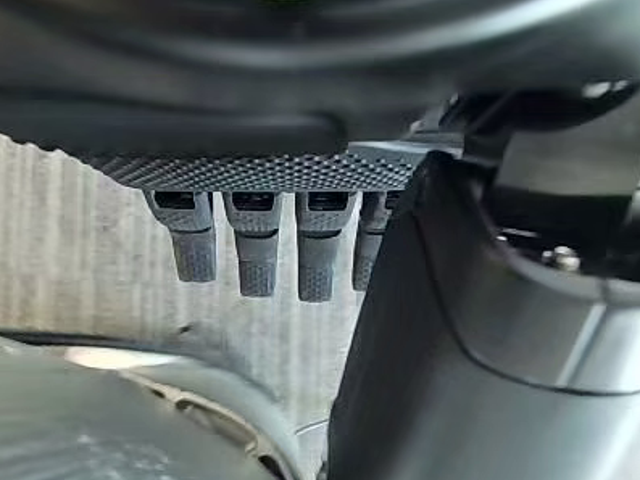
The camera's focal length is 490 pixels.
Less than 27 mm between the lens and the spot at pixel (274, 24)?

No.

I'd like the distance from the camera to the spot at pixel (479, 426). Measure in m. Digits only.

0.062

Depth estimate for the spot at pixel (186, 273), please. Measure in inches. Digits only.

7.2

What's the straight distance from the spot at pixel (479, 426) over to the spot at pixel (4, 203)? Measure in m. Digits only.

0.594

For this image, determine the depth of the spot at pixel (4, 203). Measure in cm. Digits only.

52.4

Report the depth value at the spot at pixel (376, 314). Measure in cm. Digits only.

7.2

